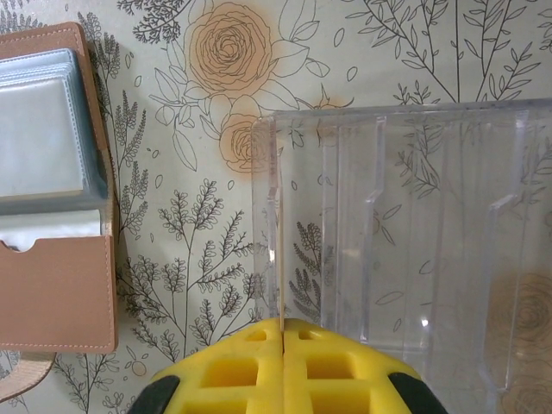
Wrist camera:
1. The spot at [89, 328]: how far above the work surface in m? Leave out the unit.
0.018
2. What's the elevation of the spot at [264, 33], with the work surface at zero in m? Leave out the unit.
0.000
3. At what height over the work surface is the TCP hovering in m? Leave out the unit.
0.066
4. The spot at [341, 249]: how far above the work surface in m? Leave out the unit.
0.000
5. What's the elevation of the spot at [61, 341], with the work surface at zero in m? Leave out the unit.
0.019
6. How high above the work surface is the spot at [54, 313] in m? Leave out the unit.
0.017
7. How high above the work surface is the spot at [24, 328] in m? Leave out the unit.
0.018
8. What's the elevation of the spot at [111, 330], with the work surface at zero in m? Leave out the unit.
0.018
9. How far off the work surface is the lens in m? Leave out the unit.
0.151
